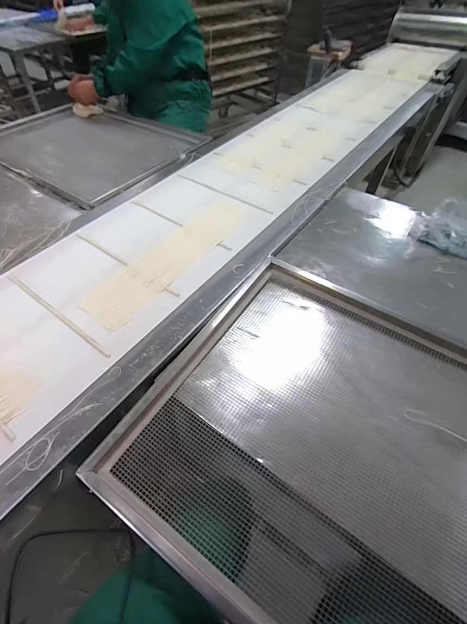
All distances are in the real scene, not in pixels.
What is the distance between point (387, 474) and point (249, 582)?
26.7 cm

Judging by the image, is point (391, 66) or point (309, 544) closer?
point (309, 544)

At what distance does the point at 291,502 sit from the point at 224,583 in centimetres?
14.1

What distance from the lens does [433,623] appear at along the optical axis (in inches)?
16.19

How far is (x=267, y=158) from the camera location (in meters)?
1.124

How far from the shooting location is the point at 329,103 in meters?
1.530

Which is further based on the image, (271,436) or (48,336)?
(48,336)

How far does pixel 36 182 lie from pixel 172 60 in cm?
80.0

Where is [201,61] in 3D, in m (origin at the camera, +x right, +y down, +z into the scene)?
(-0.149, -1.092, 1.407)

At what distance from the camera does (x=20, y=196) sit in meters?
0.960

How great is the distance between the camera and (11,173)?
3.462 feet

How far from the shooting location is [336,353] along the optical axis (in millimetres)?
653

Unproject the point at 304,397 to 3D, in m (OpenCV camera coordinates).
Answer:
(0.126, 0.160, 0.586)

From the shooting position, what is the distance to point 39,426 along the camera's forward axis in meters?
0.480

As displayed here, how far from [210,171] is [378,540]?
3.434 feet

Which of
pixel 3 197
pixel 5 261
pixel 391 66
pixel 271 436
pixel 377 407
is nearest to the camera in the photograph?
pixel 271 436

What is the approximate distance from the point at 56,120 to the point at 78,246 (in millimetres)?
1082

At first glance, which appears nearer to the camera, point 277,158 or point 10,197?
point 10,197

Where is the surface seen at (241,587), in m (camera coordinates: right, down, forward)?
(0.008, 0.364, 0.402)

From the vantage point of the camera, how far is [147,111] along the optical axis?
1450 mm

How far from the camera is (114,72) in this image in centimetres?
129.4

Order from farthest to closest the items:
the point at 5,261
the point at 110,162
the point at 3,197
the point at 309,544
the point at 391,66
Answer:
the point at 391,66 → the point at 110,162 → the point at 3,197 → the point at 5,261 → the point at 309,544

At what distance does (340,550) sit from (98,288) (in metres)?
0.636
